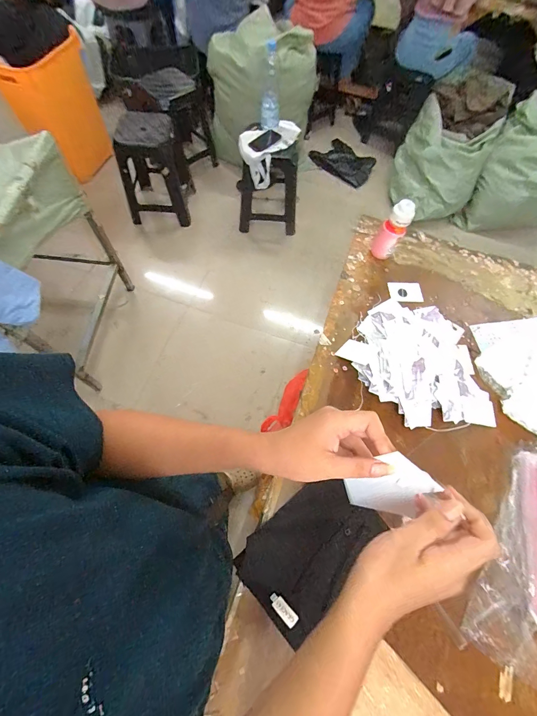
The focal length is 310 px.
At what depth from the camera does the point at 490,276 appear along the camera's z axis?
2.936ft

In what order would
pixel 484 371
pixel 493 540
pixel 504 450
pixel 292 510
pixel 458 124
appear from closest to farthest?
pixel 493 540
pixel 292 510
pixel 504 450
pixel 484 371
pixel 458 124

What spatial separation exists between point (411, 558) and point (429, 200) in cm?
212.1

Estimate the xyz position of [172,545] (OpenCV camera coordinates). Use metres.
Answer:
(-0.098, 0.190, 0.316)

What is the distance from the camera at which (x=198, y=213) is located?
1.835m

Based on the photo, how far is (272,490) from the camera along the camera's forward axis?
63.6 centimetres

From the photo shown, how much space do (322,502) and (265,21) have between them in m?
2.017

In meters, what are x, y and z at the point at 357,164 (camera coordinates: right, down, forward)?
(0.577, -1.256, 2.020)

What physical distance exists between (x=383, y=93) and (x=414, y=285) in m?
1.973

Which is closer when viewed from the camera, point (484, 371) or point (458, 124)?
point (484, 371)

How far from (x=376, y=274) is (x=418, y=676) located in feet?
2.791

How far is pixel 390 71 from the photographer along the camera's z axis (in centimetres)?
190.8

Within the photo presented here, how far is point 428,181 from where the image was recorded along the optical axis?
1792 millimetres

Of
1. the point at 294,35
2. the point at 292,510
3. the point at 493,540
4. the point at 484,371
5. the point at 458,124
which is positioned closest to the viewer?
the point at 493,540

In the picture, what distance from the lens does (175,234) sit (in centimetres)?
194.5

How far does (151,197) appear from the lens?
6.242 ft

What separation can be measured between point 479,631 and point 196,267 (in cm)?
185.7

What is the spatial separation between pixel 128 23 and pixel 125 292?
5.423ft

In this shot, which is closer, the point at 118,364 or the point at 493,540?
the point at 493,540

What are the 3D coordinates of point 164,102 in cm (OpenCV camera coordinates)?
(-55.8, -136.8, 166.4)

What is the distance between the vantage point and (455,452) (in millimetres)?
687

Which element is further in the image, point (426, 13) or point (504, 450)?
point (426, 13)

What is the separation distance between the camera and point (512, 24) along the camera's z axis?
5.753 ft
